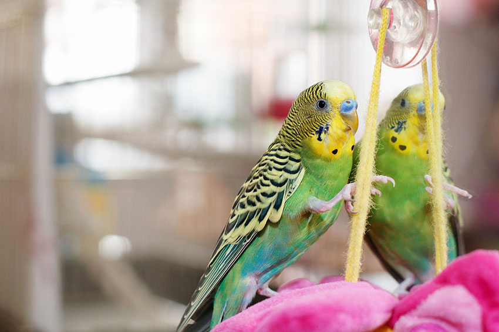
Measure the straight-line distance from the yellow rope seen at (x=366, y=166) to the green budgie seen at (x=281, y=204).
The real-world distance between the yellow rope seen at (x=366, y=166) and the green budgie seen at (x=281, y=204) is approximately 4.2 cm.
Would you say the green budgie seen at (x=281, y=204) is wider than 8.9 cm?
no
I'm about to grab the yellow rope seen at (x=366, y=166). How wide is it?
The yellow rope seen at (x=366, y=166) has a width of 0.6 cm.
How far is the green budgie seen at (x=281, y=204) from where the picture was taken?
The green budgie seen at (x=281, y=204) is at a depth of 31.2 cm.
